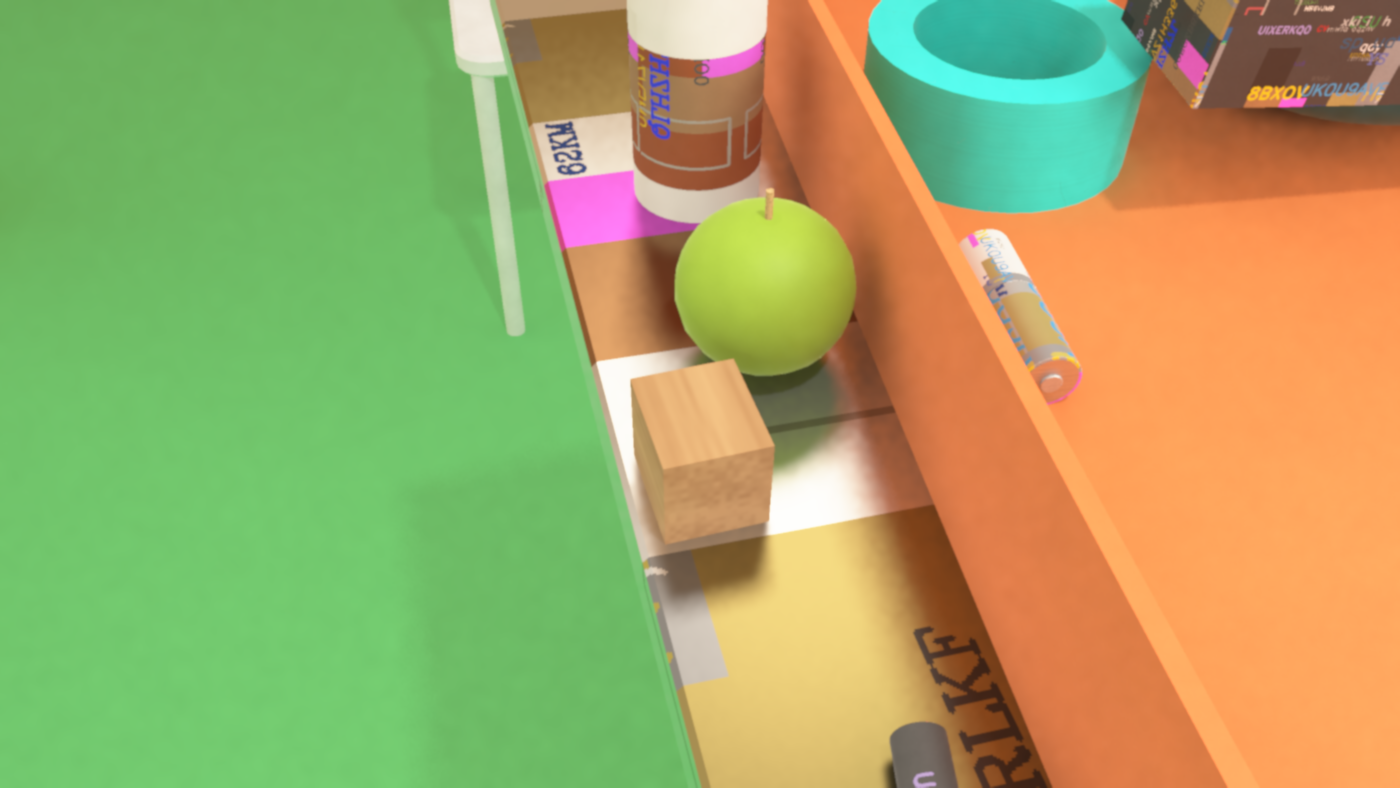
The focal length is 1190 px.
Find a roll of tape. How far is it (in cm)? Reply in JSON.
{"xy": [1008, 120], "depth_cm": 44.1}
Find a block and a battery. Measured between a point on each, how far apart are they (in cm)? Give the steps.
Block: at (701, 450), depth ≈ 33.2 cm
Battery: at (1023, 313), depth ≈ 39.0 cm
Difference in the image plane ≈ 11.4 cm
Depth difference = 39.0 - 33.2 = 5.8 cm
Straight-line distance = √(difference in the image plane² + depth difference²) = √(11.4² + 5.8²) = 12.8 cm
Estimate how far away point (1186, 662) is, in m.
0.231
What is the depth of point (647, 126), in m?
0.447
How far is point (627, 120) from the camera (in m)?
0.524
